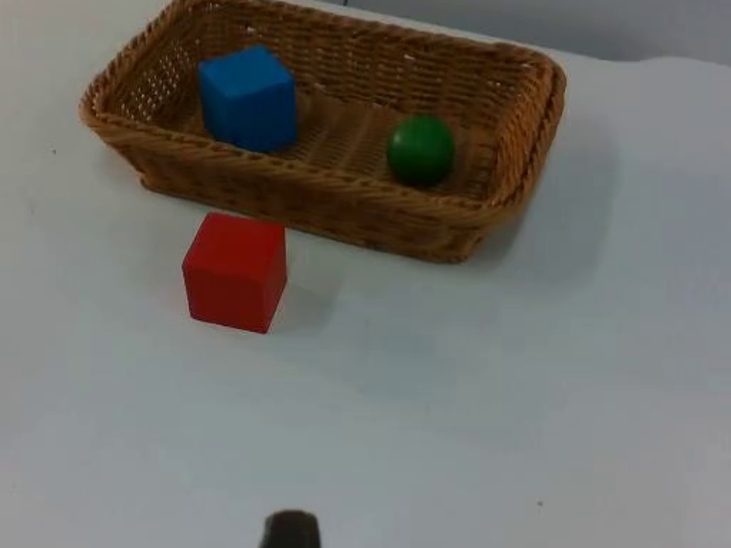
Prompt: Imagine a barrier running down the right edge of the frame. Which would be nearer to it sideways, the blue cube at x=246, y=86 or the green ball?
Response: The green ball.

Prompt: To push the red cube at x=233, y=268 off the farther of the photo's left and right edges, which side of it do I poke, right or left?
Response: Left.

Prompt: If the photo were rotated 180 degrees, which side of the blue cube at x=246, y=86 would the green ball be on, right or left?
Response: Left.

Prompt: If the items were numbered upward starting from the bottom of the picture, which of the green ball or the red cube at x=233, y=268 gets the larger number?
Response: The green ball.

